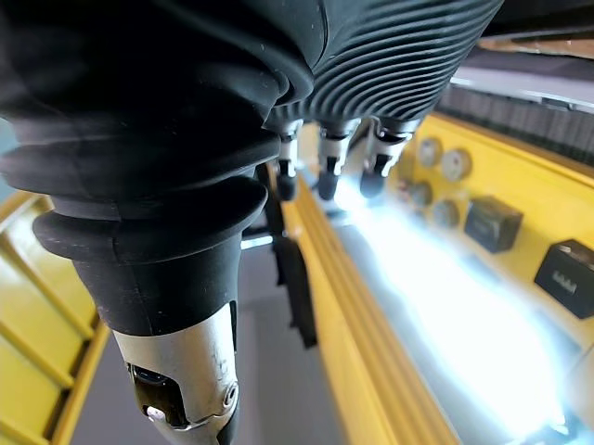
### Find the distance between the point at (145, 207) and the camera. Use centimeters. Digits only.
5.7

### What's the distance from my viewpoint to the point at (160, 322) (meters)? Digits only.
0.073

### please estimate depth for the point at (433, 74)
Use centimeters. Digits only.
9.9

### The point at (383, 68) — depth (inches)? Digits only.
3.6

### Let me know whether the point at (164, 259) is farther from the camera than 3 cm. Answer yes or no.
yes

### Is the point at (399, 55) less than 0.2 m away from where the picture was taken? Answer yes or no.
yes

